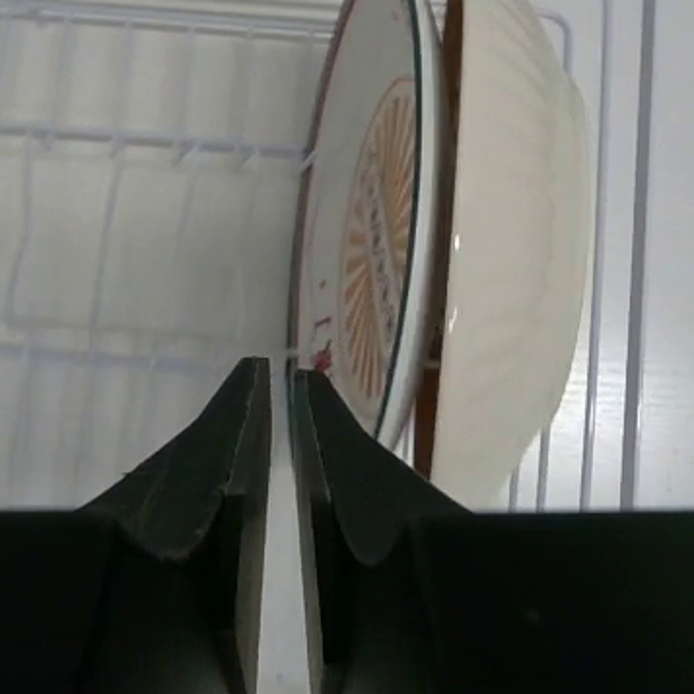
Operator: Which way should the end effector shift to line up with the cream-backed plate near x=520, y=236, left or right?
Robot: Right
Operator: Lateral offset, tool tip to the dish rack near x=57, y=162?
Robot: Left: 4.5in
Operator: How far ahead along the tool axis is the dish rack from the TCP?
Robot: 8.7in
